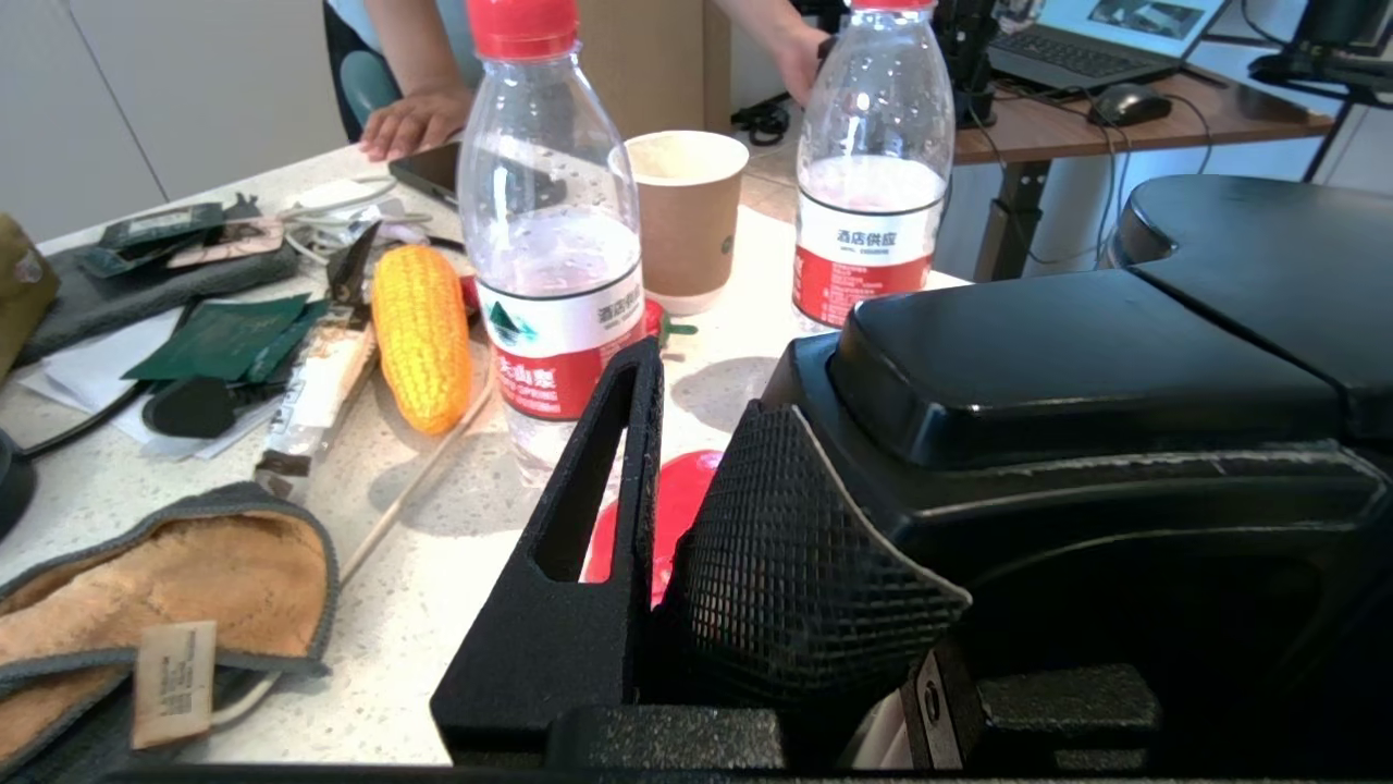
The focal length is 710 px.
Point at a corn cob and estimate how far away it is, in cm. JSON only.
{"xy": [419, 333], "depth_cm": 36.1}
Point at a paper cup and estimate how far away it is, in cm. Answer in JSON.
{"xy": [685, 217], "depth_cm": 39.7}
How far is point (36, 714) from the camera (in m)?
0.214
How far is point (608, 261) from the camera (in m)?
0.245
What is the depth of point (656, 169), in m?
0.429
